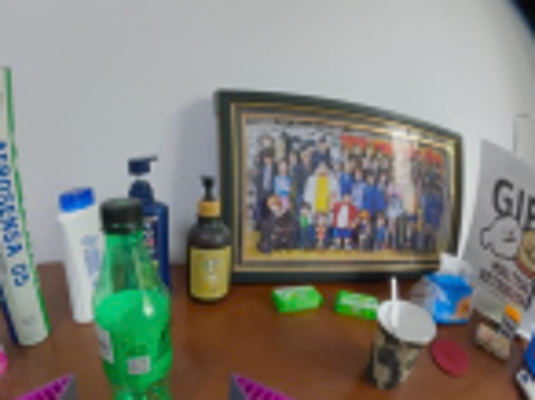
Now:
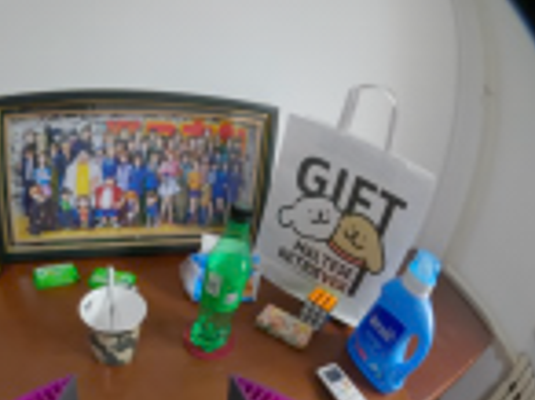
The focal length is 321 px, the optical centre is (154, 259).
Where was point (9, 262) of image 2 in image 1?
[236, 283]
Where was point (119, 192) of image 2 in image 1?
[354, 211]
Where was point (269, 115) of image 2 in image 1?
[456, 141]
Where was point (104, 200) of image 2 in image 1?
[341, 218]
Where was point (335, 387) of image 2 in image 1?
[528, 386]
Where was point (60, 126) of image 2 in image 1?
[297, 134]
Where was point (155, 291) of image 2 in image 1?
hidden
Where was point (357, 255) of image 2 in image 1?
[532, 269]
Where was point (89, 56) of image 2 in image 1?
[314, 67]
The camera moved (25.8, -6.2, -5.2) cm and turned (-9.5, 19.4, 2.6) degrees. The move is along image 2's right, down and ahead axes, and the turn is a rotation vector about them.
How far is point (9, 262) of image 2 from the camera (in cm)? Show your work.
Match in image 1: (236, 283)
Lens distortion: too large to triangulate
Depth ≈ 65.6 cm
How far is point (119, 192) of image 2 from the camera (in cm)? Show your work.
Match in image 1: (354, 211)
Lens distortion: too large to triangulate
Depth ≈ 65.3 cm
